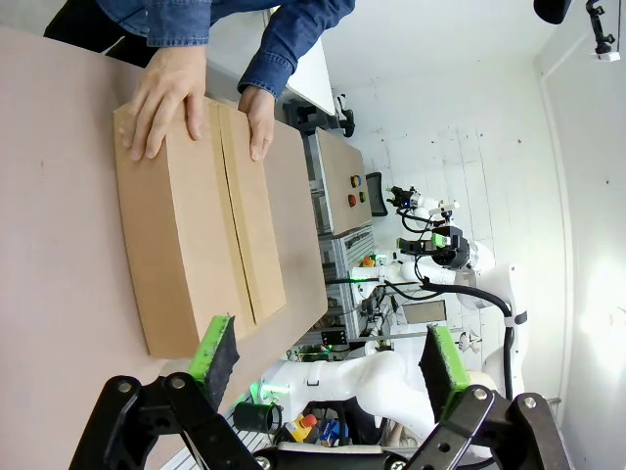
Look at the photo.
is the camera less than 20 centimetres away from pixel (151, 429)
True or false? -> True.
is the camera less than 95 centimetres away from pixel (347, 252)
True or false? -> False.
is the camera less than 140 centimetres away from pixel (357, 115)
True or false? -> False.
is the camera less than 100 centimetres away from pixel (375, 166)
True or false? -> False.
